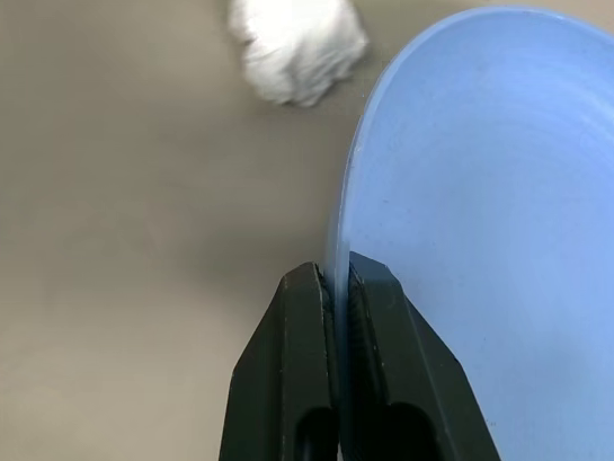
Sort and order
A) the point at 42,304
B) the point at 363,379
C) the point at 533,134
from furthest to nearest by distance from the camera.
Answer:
1. the point at 533,134
2. the point at 42,304
3. the point at 363,379

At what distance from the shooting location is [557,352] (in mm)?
133

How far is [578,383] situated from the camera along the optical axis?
0.438 feet

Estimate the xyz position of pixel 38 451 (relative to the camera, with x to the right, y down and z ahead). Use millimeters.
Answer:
(-73, 60, 116)

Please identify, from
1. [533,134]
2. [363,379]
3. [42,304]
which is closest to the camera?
[363,379]

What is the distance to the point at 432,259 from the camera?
12.1 centimetres

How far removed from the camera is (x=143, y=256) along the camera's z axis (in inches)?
5.25

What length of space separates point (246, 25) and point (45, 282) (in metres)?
0.101

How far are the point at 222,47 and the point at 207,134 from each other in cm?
3.4

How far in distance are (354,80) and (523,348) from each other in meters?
0.104

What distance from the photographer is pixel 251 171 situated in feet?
0.481

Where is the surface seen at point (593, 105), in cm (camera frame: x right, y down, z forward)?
(10.5, -4.6, 16.9)

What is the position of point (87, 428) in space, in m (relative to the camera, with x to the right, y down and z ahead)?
(-0.061, 0.055, 0.119)

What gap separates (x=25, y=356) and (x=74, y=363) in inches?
0.54

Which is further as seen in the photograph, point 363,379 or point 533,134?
point 533,134

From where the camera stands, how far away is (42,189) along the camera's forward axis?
132 mm

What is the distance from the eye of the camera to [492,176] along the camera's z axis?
0.465ft

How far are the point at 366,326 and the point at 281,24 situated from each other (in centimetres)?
11.0

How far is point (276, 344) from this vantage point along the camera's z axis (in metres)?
0.068

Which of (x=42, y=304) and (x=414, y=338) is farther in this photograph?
(x=42, y=304)

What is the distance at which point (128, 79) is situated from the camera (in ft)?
0.480

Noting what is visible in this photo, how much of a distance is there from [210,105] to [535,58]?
0.368 ft

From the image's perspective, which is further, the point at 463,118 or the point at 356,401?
the point at 463,118
